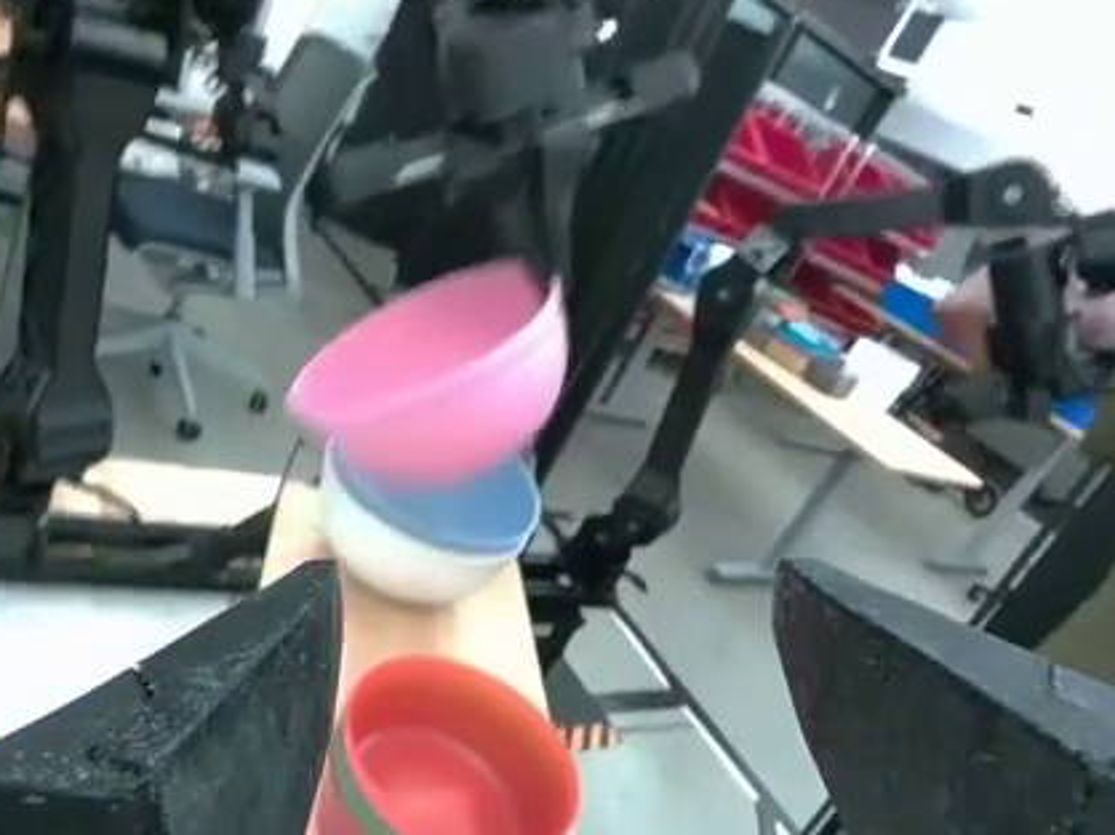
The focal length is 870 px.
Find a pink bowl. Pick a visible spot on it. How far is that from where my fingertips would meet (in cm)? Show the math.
Where the fingertips would meet: at (563, 600), depth ≈ 11.0 cm
Pink bowl: at (430, 388), depth ≈ 41.6 cm
Ahead = object depth − fingertip depth = 41.6 − 11.0 = 30.6 cm
Right of the fingertips ≈ -3.5 cm
Down from the fingertips ≈ -4.8 cm
Straight-line distance = √(ahead² + right² + down²) = √(30.6² + (-3.5)² + (-4.8)²) = 31.2 cm
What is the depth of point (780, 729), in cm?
272.1
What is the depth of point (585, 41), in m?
0.411
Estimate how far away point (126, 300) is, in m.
3.079
